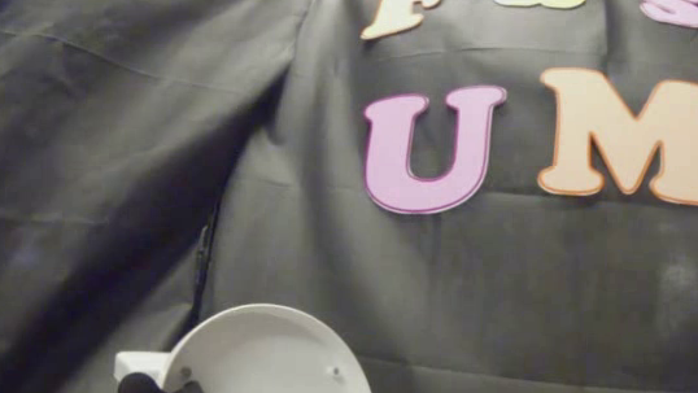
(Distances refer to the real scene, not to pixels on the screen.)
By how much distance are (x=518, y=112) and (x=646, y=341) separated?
1.785ft

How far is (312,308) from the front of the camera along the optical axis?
0.85 m

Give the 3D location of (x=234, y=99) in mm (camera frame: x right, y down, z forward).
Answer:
(-297, -284, 1000)

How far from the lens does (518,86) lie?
78.4 cm

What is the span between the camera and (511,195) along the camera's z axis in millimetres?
722

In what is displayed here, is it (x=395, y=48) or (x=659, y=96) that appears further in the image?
(x=395, y=48)

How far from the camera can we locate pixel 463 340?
687 millimetres

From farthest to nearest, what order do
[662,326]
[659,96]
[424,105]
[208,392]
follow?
[424,105]
[659,96]
[662,326]
[208,392]

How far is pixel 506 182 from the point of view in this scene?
0.73 m

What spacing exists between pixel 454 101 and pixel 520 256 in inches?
15.30

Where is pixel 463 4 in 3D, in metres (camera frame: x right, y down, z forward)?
(0.210, -0.555, 0.926)

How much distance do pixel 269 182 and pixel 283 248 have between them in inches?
7.29

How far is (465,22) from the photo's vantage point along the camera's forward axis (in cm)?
90.3

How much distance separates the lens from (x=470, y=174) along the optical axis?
77.5cm

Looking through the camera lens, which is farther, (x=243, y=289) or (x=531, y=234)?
(x=243, y=289)

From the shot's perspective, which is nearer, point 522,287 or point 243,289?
point 522,287

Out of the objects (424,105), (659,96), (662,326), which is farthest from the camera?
(424,105)

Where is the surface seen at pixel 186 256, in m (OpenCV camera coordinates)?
(-0.378, 0.120, 0.919)

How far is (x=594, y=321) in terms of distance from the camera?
1.912ft

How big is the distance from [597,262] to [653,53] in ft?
1.75

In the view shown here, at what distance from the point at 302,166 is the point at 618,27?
76.8cm

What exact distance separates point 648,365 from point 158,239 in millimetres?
996

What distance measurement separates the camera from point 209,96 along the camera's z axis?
96.5cm
